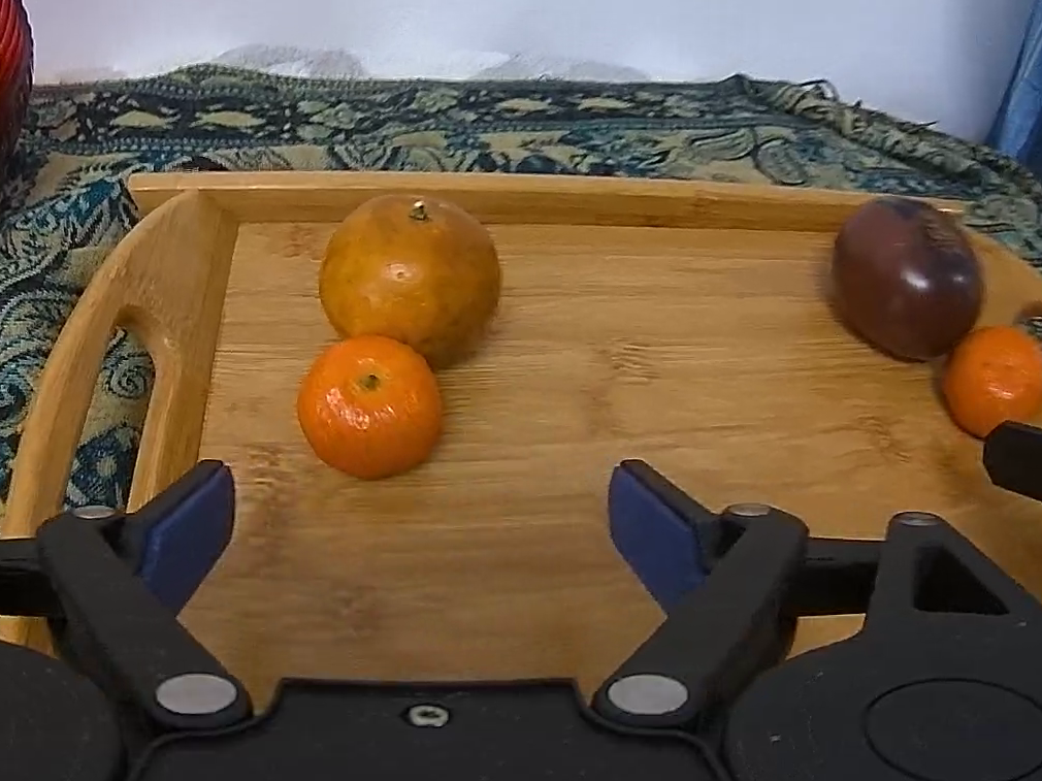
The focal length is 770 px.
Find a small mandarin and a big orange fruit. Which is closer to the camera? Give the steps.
Small mandarin: pixel (368, 407), depth ≈ 18.5 cm
Big orange fruit: pixel (411, 275), depth ≈ 20.7 cm
Comparison: 18.5 < 20.7
Answer: small mandarin
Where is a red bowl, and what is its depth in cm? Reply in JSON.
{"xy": [8, 15], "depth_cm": 31.3}
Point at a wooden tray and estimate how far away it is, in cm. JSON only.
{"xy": [184, 295], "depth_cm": 23.3}
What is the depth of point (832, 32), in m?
0.528
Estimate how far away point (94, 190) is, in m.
0.284
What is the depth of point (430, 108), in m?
0.401
